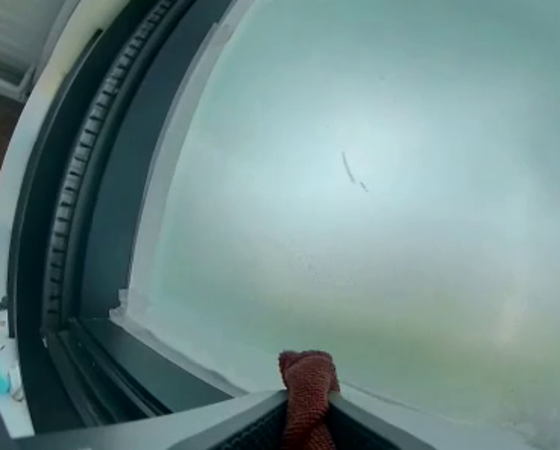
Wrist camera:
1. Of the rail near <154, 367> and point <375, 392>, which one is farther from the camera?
the rail near <154, 367>
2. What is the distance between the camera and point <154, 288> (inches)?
8.3 inches
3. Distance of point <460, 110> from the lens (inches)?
4.5 inches
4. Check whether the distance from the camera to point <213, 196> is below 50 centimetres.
yes
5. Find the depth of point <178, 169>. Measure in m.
0.232 metres
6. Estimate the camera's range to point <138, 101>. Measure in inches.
9.1 inches
